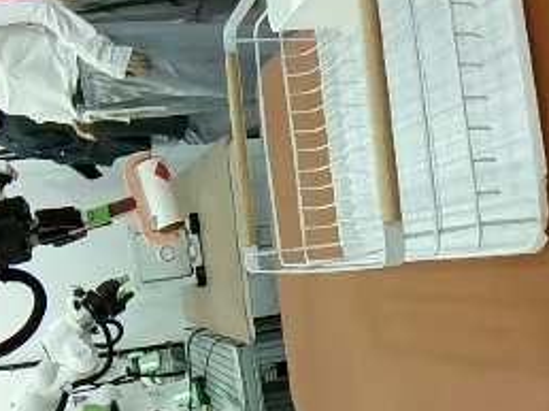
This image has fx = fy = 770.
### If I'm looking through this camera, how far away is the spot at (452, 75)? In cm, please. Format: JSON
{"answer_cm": 72}

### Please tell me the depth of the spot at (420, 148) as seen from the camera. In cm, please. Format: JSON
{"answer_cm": 80}

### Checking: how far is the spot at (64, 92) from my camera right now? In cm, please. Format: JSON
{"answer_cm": 215}

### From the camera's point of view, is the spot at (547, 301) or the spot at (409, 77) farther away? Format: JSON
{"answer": "spot at (409, 77)"}

